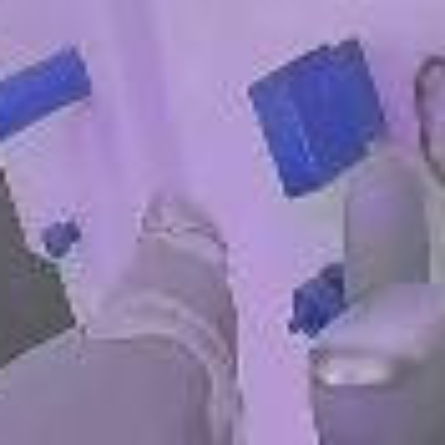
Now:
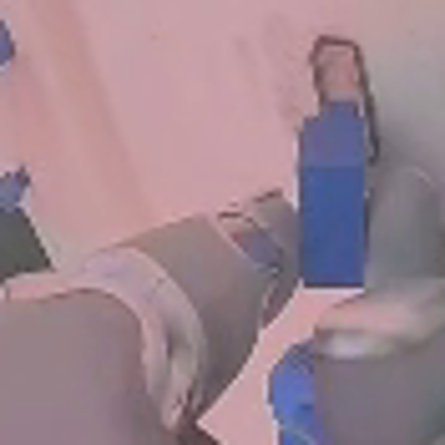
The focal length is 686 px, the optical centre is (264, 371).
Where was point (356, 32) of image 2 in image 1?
out of view
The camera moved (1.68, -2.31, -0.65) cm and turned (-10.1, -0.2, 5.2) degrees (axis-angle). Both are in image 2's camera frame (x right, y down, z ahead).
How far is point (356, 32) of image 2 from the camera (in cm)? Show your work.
Same point in image 1: out of view, so can't triangulate
Depth by eye ≈ 11.8 cm
